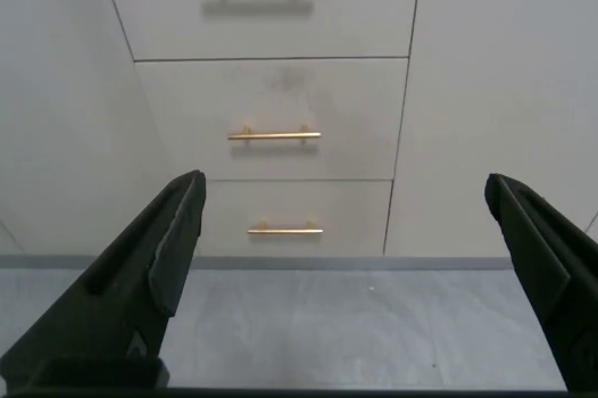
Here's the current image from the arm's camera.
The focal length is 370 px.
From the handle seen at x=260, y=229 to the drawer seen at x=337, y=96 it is 34 centimetres.
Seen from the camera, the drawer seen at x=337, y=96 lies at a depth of 57 centimetres.
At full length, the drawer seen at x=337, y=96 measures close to 40 centimetres.
